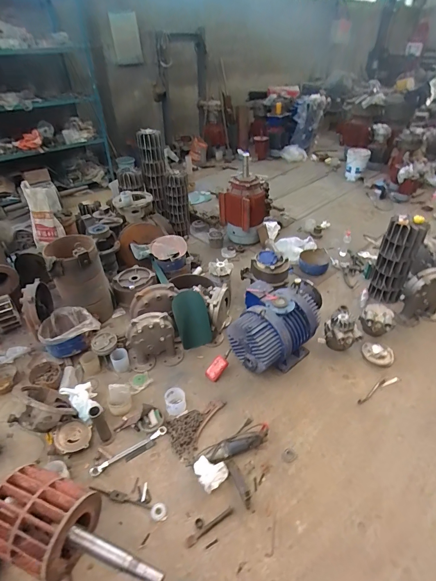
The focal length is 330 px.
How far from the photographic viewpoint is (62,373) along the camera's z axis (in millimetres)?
1821

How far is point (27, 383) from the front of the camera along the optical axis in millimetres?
1622

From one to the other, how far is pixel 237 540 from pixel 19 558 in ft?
2.430

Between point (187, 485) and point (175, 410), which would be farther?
point (175, 410)

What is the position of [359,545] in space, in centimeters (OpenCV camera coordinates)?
(52.4, 94.9, 121.1)

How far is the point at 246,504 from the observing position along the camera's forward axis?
1.263 meters

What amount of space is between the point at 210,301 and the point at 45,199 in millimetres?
1690

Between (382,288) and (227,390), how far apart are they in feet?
4.180

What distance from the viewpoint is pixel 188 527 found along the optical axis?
1.257 metres

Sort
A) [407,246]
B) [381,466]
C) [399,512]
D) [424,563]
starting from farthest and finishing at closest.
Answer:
[407,246] → [381,466] → [399,512] → [424,563]

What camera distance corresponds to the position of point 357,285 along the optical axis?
2.379 metres

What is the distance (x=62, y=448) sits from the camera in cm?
145.4

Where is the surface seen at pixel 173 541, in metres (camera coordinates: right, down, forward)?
(-0.167, 0.944, 1.228)

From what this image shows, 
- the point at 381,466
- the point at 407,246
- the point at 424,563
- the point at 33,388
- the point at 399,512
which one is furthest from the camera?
the point at 407,246

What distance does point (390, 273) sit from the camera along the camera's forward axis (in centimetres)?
211.5

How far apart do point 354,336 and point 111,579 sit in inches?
59.97

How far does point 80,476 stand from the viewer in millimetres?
1398

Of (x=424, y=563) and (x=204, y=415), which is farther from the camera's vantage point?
(x=204, y=415)

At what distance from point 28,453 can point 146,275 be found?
1247mm

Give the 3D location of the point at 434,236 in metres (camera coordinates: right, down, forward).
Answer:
(1.537, -0.382, 2.310)

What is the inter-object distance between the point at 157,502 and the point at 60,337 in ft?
3.321

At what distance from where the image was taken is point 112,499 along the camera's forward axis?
132.9 cm

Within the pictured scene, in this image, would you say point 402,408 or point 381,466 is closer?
point 381,466
